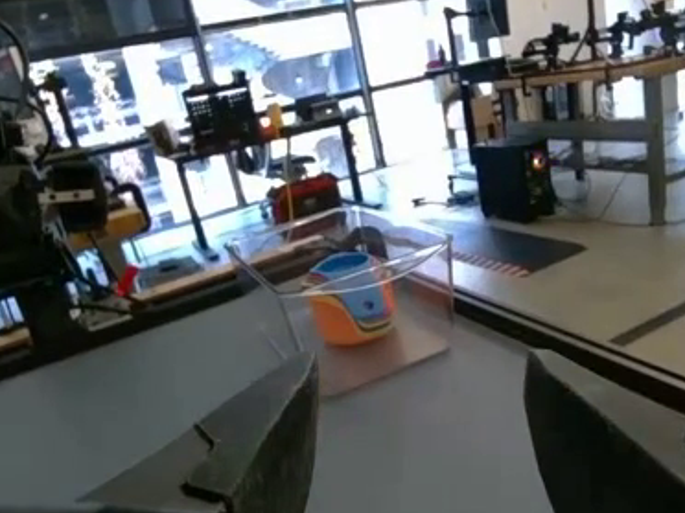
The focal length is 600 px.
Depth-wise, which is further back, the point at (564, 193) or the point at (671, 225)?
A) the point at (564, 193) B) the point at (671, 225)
A) the point at (564, 193)
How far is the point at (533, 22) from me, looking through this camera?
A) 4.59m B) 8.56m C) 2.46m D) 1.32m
A) 4.59m
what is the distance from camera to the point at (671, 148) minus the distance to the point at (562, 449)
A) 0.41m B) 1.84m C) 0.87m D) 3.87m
D) 3.87m
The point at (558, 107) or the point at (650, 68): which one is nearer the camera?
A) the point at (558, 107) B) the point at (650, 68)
B) the point at (650, 68)
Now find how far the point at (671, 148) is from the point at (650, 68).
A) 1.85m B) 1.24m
B) 1.24m
